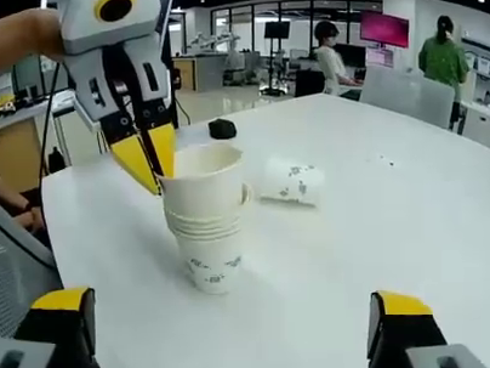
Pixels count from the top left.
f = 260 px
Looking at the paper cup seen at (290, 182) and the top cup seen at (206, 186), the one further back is the paper cup.
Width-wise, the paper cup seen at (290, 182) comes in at 5.2 cm.
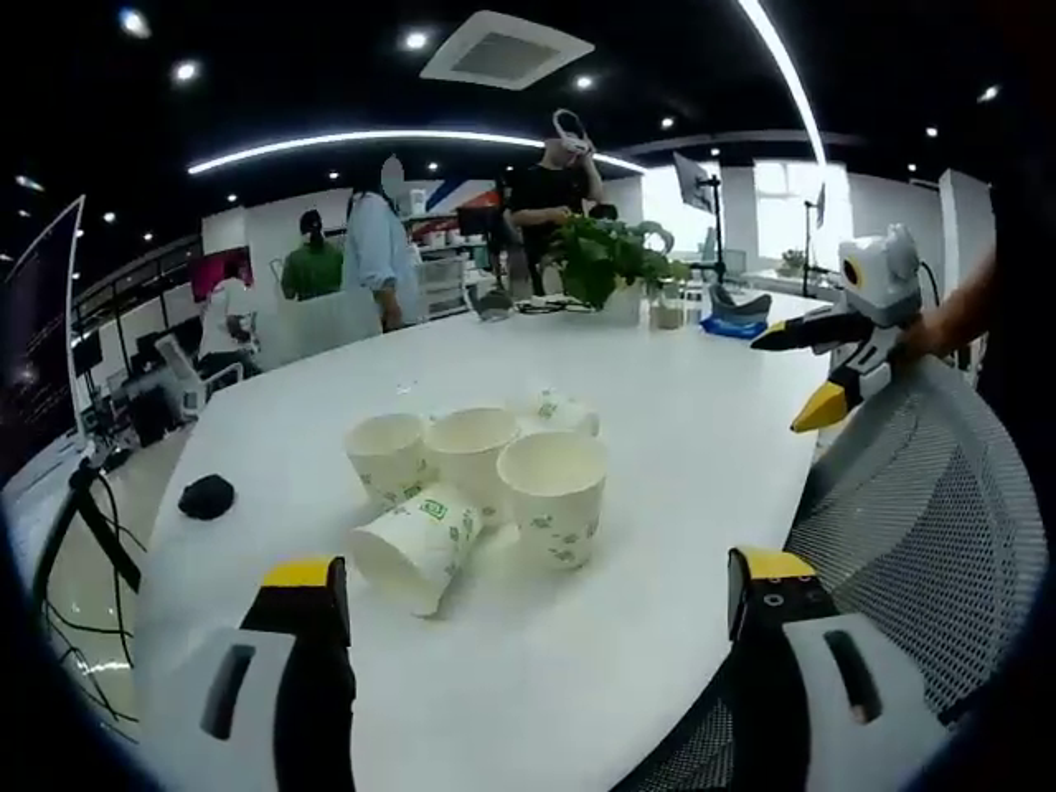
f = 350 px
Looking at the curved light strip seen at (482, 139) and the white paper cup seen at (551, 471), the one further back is the curved light strip.
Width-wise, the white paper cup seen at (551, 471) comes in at 5.4 cm.
